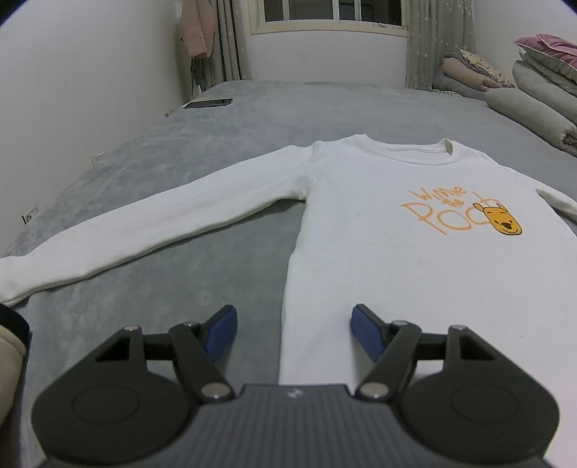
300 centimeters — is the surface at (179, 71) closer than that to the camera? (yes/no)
Yes

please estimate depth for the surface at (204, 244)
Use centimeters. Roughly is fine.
About 22 centimeters

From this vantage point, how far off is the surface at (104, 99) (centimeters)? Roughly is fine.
About 103 centimeters

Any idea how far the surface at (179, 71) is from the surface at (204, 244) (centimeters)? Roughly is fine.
About 241 centimeters

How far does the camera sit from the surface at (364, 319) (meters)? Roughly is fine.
About 0.12 meters

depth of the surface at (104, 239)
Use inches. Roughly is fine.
About 8 inches

